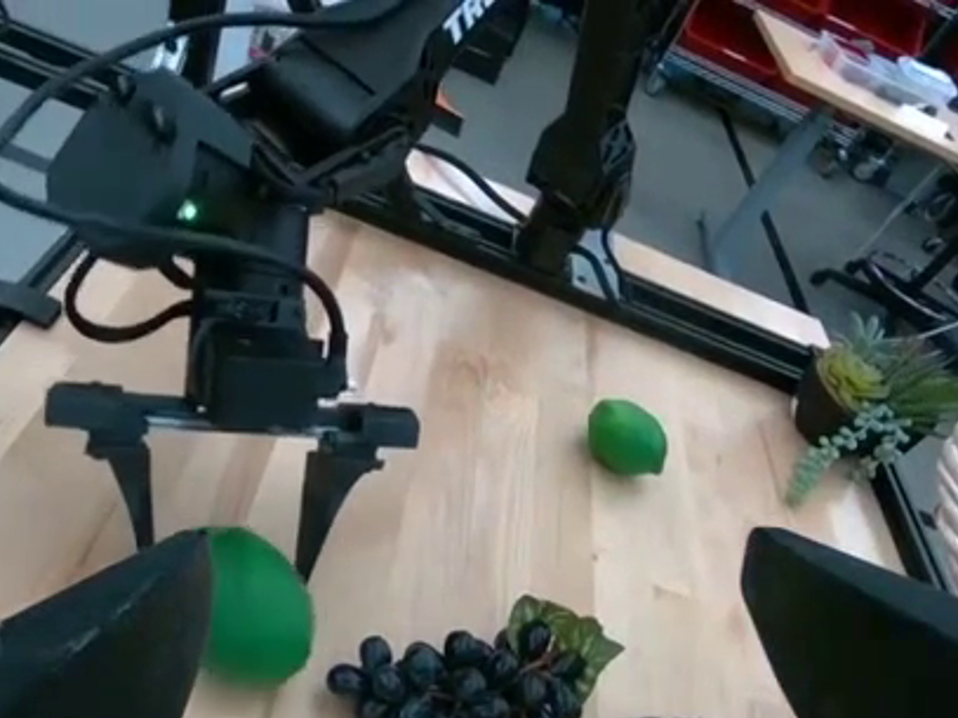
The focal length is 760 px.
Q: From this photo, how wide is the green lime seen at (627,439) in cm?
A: 5.5 centimeters.
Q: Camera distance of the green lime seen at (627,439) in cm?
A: 56.8 centimeters.
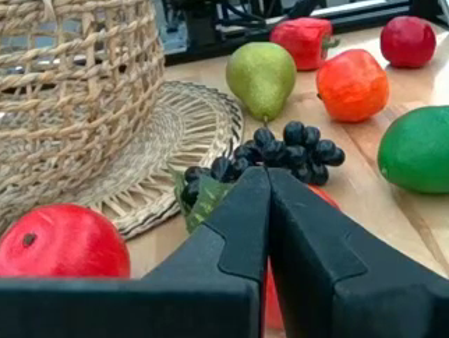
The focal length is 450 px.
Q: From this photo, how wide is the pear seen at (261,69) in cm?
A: 7.8 centimeters.
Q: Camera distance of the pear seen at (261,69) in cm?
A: 49.6 centimeters.
